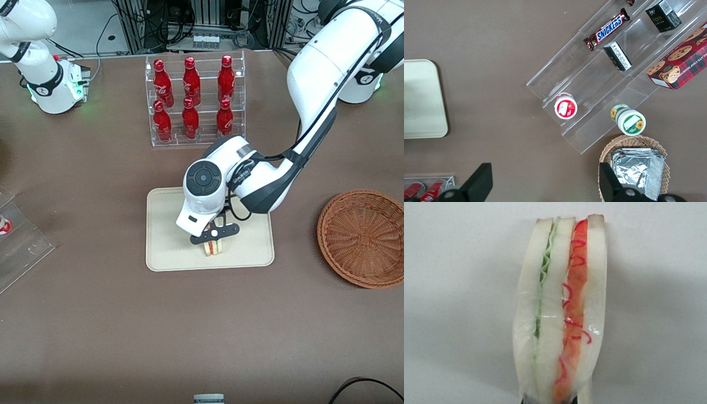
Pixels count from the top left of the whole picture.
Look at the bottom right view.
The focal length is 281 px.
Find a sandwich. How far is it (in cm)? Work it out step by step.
Location: (560, 317)
Edges: (513, 326), (603, 332)
Size in the image = √((603 − 513)² + (332 − 326)²) = 90 px
True size ≈ 4.8 cm
Distance from the camera = focal length × true size / size in the image = 281 × 4.8 / 90 = 15.0 cm
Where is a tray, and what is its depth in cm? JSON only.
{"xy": [429, 286], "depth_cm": 22.0}
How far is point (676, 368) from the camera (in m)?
0.233
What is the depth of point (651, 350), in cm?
22.9
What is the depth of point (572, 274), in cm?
16.1
